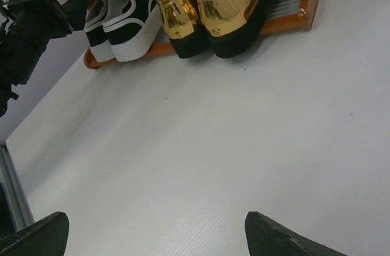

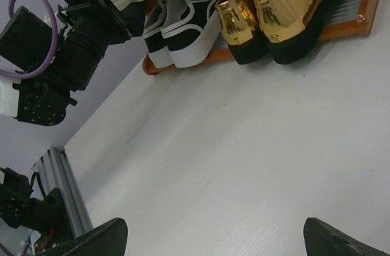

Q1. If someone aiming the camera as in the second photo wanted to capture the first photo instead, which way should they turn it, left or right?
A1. right

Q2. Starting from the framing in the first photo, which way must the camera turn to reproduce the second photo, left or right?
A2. left

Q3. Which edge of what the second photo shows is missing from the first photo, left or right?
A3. left

